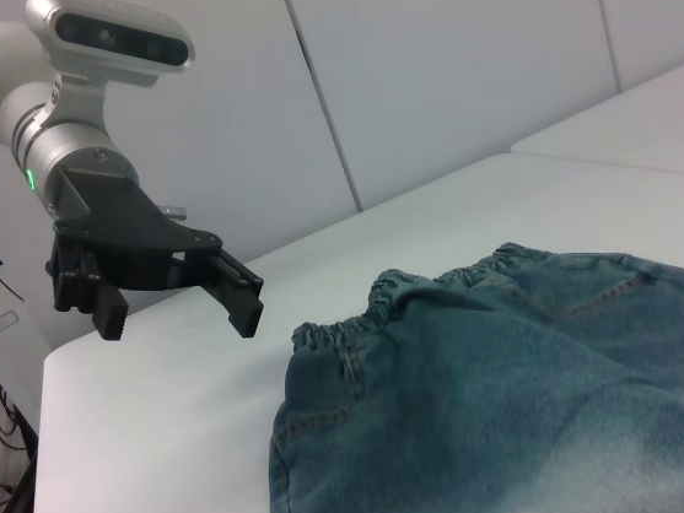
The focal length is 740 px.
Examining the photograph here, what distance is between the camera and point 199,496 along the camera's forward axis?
0.438 m

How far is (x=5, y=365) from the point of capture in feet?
5.116

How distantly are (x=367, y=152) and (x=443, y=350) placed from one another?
1.479 ft

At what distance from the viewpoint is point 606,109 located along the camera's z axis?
945 millimetres

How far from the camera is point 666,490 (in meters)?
0.311

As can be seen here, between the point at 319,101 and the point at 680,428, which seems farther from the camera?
the point at 319,101

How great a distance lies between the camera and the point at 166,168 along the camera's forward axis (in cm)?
80.8

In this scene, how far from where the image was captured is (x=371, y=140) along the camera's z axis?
0.878 metres

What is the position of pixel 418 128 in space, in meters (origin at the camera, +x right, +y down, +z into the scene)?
(0.091, -0.153, 0.893)

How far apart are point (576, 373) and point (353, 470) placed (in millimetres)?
132

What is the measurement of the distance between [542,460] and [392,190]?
58.1cm

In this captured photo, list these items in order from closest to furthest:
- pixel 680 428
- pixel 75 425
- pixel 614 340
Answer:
pixel 680 428 → pixel 614 340 → pixel 75 425

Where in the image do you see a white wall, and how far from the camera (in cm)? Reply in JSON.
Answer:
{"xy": [447, 82], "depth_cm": 88.6}

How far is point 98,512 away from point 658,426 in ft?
1.076

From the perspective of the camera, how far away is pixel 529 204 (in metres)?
0.722

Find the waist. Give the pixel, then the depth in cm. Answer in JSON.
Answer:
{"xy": [423, 293], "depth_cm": 52.2}

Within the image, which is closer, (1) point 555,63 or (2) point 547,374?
(2) point 547,374

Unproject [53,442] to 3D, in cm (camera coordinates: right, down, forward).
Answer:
(-22.6, 14.6, 58.3)

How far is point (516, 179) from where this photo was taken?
2.654ft
